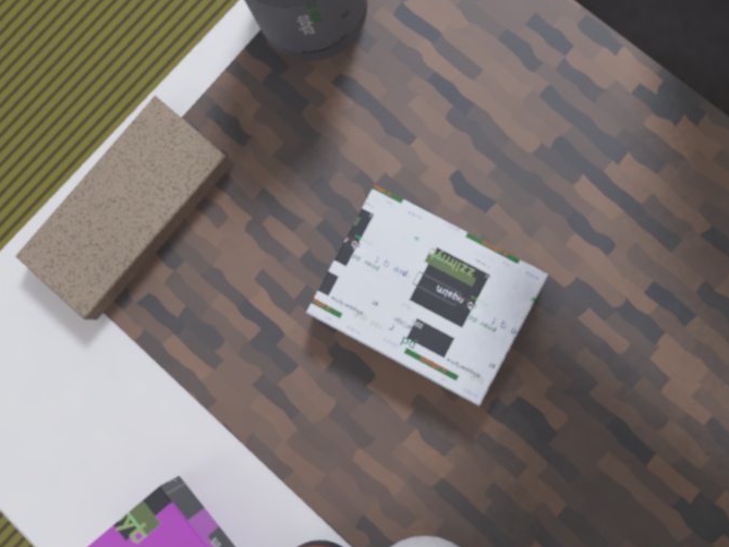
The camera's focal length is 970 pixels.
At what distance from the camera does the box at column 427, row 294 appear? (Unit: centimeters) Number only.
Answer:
47.3
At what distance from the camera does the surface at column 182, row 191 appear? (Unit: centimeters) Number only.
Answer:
49.3
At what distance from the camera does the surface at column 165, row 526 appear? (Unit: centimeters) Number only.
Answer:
46.6
